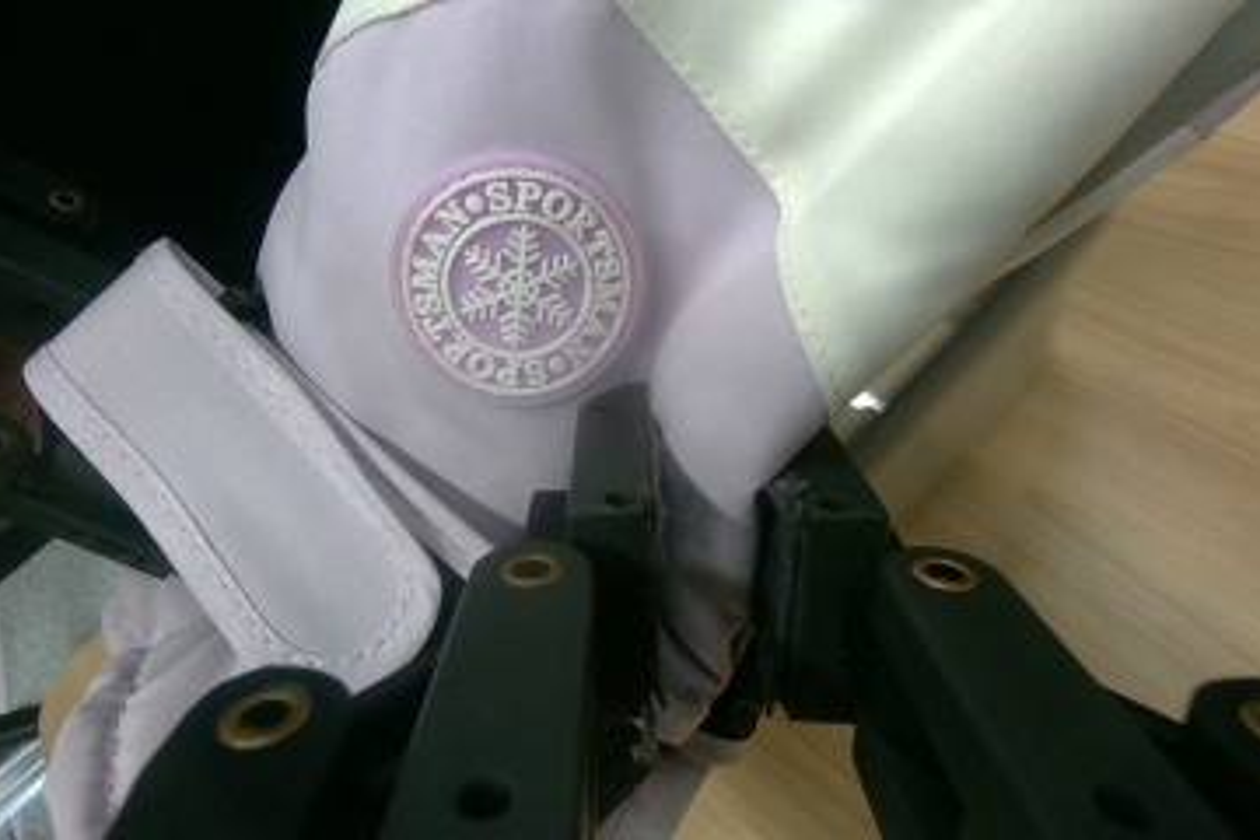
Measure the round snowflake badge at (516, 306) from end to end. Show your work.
True span: about 2.6 cm
Edges: (516, 166), (516, 397)
Span in the image = 397 - 166 = 231 px
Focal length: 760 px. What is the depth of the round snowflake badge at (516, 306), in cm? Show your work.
Depth = focal length * true span / span in the image = 760 * 2.6 / 231 = 8.6 cm
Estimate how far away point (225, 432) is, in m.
0.092
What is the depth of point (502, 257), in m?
0.086
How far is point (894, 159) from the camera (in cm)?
7.9
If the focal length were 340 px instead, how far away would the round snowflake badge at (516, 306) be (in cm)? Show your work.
Depth = focal length * true span / span in the image = 340 * 2.6 / 231 = 3.8 cm
